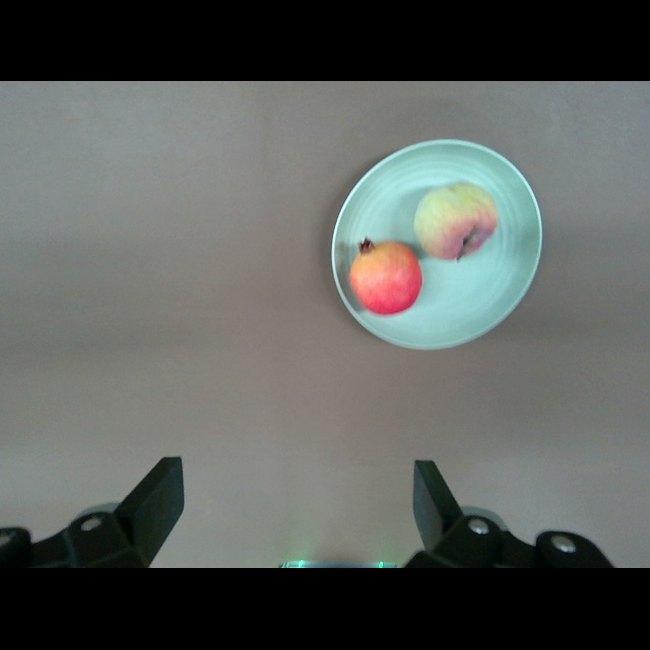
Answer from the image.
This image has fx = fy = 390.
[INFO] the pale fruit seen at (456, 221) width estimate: 8 cm
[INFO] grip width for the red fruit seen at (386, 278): 7 cm
